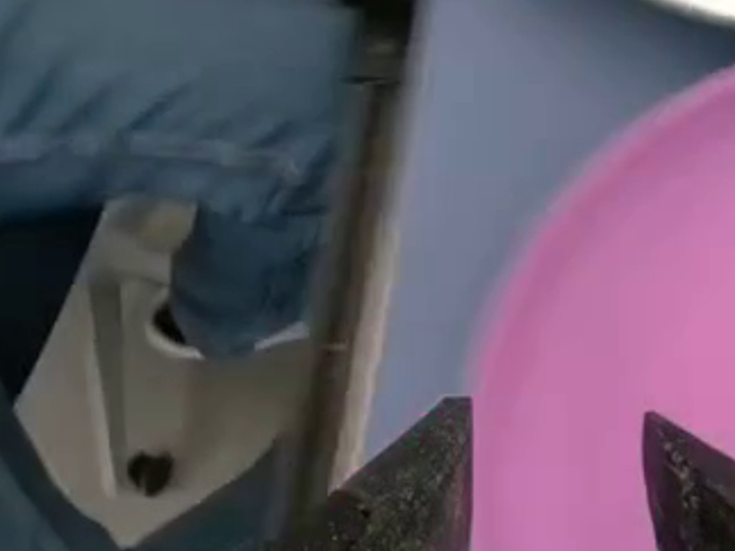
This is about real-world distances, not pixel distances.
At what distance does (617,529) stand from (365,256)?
0.326ft

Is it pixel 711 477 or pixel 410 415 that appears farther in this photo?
pixel 410 415

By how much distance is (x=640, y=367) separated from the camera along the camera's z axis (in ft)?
0.567

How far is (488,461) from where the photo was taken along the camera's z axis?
17.0 cm

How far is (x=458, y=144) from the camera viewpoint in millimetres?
205

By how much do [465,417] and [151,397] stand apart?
0.842 meters

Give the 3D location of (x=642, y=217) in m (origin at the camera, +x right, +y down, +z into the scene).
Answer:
(0.068, -0.014, 0.176)

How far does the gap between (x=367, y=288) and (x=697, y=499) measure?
0.138 metres

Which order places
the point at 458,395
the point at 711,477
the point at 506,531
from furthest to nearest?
the point at 458,395 → the point at 506,531 → the point at 711,477

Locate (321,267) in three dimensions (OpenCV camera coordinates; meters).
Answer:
(-0.012, -0.002, 0.218)

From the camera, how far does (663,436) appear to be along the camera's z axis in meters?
0.091

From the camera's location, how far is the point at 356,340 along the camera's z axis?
20.8 cm

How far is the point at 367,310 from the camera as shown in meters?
0.208

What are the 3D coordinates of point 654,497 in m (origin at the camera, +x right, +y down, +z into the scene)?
(0.038, 0.030, 0.094)

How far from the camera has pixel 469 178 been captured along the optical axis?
0.663 ft

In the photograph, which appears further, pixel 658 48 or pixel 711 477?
pixel 658 48

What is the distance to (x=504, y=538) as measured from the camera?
0.170m

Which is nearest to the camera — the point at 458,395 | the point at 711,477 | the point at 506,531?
the point at 711,477

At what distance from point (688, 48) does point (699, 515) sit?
147 mm

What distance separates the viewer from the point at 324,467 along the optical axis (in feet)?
0.673

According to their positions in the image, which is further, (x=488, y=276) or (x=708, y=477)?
(x=488, y=276)
